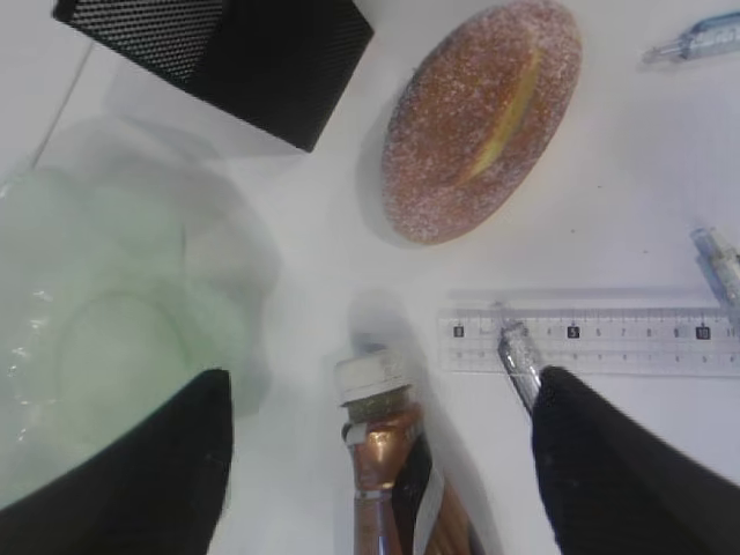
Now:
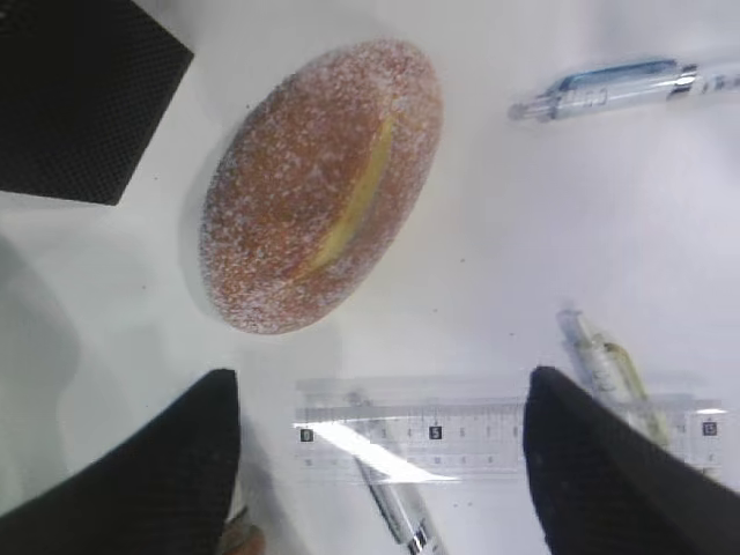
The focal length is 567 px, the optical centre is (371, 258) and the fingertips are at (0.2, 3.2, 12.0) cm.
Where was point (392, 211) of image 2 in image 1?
[538, 123]
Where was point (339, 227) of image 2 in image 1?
[493, 143]
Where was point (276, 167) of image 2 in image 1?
[445, 93]
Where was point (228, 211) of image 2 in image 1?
[407, 130]
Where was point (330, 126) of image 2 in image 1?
[488, 59]
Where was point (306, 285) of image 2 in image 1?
[465, 189]
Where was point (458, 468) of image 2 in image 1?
[594, 364]
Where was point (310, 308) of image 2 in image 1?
[466, 210]
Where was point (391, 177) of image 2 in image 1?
[538, 96]
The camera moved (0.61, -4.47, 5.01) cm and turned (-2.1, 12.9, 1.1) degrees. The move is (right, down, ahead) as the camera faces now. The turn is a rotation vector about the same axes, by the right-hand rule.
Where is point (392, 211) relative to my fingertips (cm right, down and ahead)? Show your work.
Match in image 1: (538, 123)
Lens distortion: small
Without the rotation = (538, 123) rotated by (2.1, -12.9, -1.1) degrees = (404, 105)
Disparity in y = 105 - 211 = -106 px
Pixels from centre = 105 - 258 = -153 px
Depth = (focal length * move down - pixels from centre * move ahead) / disparity = (567 * (-4.47) - (-153) * 5.01) / (-106) = (-2534.49 - (-766.53)) / (-106) = -1767.96 / (-106) = 16.7 cm
Right of the camera = (x - centre x) * depth / focal length = (392 - 371) * 16.7 / 567 = 0.6 cm
Down from the camera = (y - centre y) * depth / focal length = (211 - 258) * 16.7 / 567 = -1.4 cm
Offset = (right, down, depth) - fingertips = (0.6, -1.4, 16.7) - (0.2, 3.2, 12.0) = (0.4, -4.6, 4.7) cm
Between the fingers? no
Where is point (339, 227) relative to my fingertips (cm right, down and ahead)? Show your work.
Match in image 1: (493, 143)
Lens distortion: small
Without the rotation = (493, 143) rotated by (2.1, -12.9, -1.1) degrees = (362, 123)
Disparity in y = 123 - 227 = -104 px
Pixels from centre = 123 - 258 = -135 px
Depth = (focal length * move down - pixels from centre * move ahead) / disparity = (567 * (-4.47) - (-135) * 5.01) / (-104) = (-2534.49 - (-676.35)) / (-104) = -1858.14 / (-104) = 17.9 cm
Right of the camera = (x - centre x) * depth / focal length = (339 - 371) * 17.9 / 567 = -1.0 cm
Down from the camera = (y - centre y) * depth / focal length = (227 - 258) * 17.9 / 567 = -1.0 cm
Offset = (right, down, depth) - fingertips = (-1.0, -1.0, 17.9) - (0.2, 3.2, 12.0) = (-1.2, -4.2, 5.9) cm
Between the fingers? no
